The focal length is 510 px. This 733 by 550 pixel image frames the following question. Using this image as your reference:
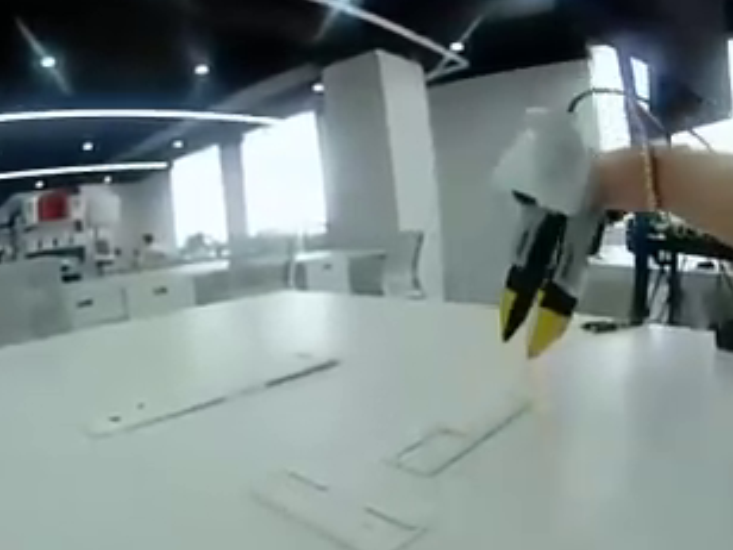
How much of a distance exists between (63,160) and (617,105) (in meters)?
5.661

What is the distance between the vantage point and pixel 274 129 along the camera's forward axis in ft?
18.275

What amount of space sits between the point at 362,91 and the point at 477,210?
1.504 meters

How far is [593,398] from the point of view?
0.453 m

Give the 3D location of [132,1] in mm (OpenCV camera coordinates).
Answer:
(-1519, -2114, 3035)

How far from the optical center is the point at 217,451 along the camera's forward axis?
0.355 meters

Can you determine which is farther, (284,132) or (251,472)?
(284,132)

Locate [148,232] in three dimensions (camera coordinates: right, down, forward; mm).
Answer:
(-2363, -535, 5208)

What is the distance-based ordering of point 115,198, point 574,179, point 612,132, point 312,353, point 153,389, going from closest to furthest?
point 574,179
point 153,389
point 312,353
point 612,132
point 115,198

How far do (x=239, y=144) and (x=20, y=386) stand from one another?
5.374m

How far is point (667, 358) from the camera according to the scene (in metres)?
0.602

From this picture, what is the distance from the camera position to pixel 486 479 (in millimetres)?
298

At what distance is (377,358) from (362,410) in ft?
0.670

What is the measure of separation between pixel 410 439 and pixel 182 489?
0.176 metres

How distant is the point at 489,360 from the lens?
2.019 ft

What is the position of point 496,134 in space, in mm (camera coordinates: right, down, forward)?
(1285, -1361, 4620)

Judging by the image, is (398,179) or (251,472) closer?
(251,472)

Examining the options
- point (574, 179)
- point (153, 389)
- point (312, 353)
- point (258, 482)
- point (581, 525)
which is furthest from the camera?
point (312, 353)

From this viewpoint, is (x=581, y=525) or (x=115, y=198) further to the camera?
(x=115, y=198)

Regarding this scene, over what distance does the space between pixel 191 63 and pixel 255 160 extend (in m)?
1.598

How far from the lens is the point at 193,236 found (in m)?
5.245

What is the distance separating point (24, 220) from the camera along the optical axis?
14.305ft

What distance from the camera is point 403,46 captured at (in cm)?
448.0
